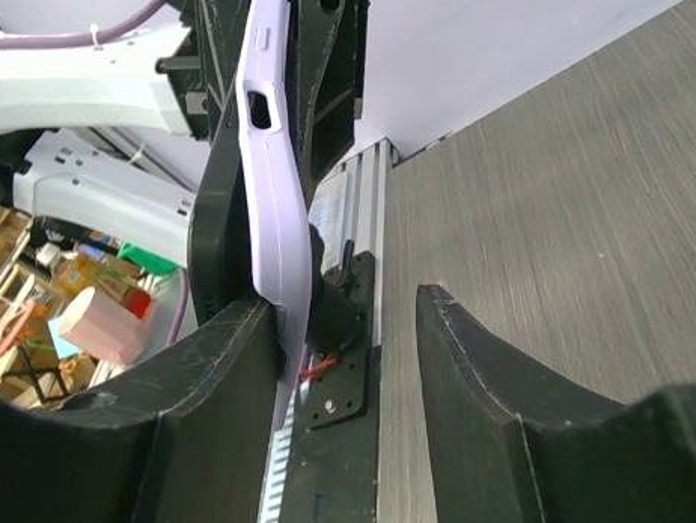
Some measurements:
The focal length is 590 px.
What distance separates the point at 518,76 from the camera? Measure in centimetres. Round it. Around 70 centimetres
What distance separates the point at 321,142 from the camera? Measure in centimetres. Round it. Around 23 centimetres
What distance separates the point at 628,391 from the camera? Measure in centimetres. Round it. Around 38 centimetres
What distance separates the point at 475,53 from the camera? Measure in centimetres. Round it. Around 69 centimetres
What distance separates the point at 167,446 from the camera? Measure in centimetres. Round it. Around 6 centimetres
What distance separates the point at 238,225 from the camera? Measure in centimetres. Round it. Around 14 centimetres
